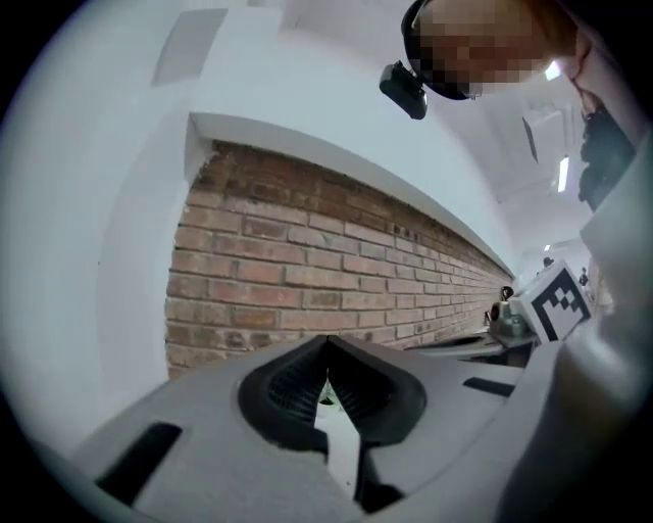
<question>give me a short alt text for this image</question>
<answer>fisheye gripper view of a brick wall framed in white, with a person with a pixelated face leaning in from the top right.</answer>
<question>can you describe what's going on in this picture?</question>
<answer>it's a fisheye view from a gripper in an indoor room, with the grey gripper body and its black jaw parts at the bottom. a brick wall set in a white surround fills the middle, and a person with a blurred-out face leans in at the top right. farther back on the right there's a white box with a black and white marker and some ceiling lights.</answer>
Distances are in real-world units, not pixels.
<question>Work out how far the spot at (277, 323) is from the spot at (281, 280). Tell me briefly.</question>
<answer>Approximately 4.4 inches.</answer>
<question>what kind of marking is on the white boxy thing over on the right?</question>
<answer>it has a black square border with a black and white checkered pattern inside, like a fiducial marker.</answer>
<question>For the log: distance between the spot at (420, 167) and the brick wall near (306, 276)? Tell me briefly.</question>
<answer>Estimated: 24.4 inches.</answer>
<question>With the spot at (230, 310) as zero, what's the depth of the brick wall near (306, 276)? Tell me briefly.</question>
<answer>3.7 inches farther.</answer>
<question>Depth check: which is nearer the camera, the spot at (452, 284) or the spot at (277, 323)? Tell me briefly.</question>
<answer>The spot at (277, 323), by the look of it.</answer>
